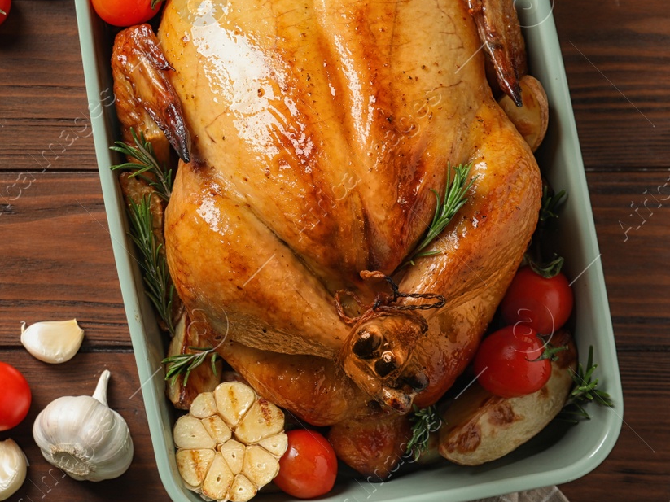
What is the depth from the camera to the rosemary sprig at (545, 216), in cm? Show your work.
Edges: (564, 190), (542, 276)
Actual span parallel to the image plane ≈ 4.2 cm
Apparent span = √((564 − 542)² + (276 − 190)²) = 89 px
Focal length ≈ 2180 px
Depth = focal length × actual span / apparent span = 2180 × 4.2 / 89 = 102.9 cm
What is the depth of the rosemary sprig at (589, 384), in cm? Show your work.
Edges: (589, 346), (612, 407)
Actual span parallel to the image plane ≈ 3.0 cm
Apparent span = √((612 − 589)² + (407 − 346)²) = 65 px
Depth = focal length × actual span / apparent span = 2180 × 3.0 / 65 = 100.6 cm
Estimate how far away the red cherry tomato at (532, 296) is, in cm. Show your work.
Edges: (501, 302), (573, 302)
Actual span parallel to the image plane ≈ 3.3 cm
Apparent span = 573 − 501 = 72 px
Depth = focal length × actual span / apparent span = 2180 × 3.3 / 72 = 99.9 cm
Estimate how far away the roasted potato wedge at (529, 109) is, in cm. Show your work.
Edges: (503, 94), (540, 145)
Actual span parallel to the image plane ≈ 2.9 cm
Apparent span = √((540 − 503)² + (145 − 94)²) = 63 px
Depth = focal length × actual span / apparent span = 2180 × 2.9 / 63 = 100.3 cm
